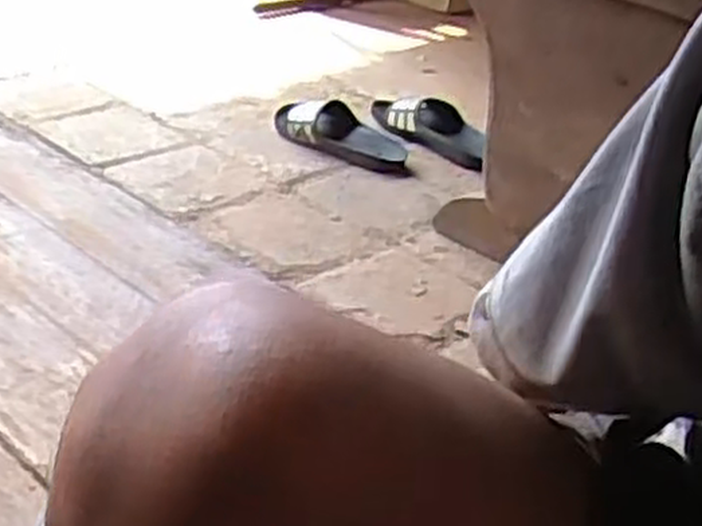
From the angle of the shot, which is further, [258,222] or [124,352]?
[258,222]

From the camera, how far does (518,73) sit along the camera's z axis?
1.100 meters

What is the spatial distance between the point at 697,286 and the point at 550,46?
791mm

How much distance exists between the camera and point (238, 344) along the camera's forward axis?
0.874ft

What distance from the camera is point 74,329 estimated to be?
3.515 feet

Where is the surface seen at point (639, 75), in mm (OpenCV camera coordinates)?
(310, -202, 1076)

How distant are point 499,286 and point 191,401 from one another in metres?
0.193

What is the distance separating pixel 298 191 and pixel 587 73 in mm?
526

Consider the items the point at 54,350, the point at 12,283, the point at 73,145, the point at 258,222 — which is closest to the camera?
the point at 54,350

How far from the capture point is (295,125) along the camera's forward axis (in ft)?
5.392

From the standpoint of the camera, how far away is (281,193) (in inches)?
57.61

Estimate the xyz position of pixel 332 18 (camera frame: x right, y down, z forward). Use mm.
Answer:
(-47, -601, 2401)

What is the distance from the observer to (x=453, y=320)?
1.187m

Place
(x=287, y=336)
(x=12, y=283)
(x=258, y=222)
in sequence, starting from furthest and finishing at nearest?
1. (x=258, y=222)
2. (x=12, y=283)
3. (x=287, y=336)

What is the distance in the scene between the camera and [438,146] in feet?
5.403

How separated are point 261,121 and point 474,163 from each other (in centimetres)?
37.9

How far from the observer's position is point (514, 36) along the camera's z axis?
3.532ft

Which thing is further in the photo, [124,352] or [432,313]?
[432,313]

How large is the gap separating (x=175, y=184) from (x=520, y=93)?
0.561 meters

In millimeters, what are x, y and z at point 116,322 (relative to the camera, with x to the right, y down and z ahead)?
(-264, 67, 1089)

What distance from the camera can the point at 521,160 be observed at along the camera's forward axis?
1.162 metres

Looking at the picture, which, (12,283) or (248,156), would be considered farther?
(248,156)

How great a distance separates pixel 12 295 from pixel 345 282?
406 mm
